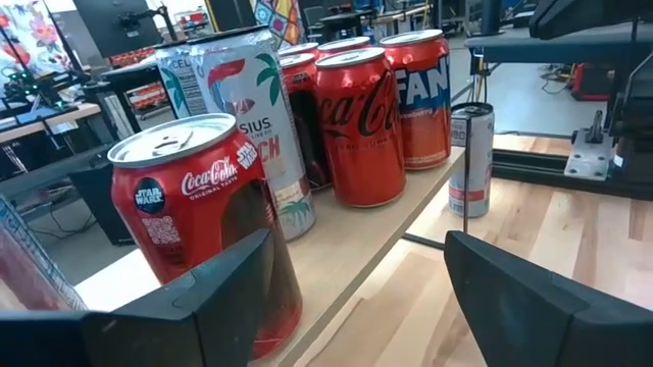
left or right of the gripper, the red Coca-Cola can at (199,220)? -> left
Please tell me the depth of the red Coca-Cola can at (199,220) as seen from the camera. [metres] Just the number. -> 0.130
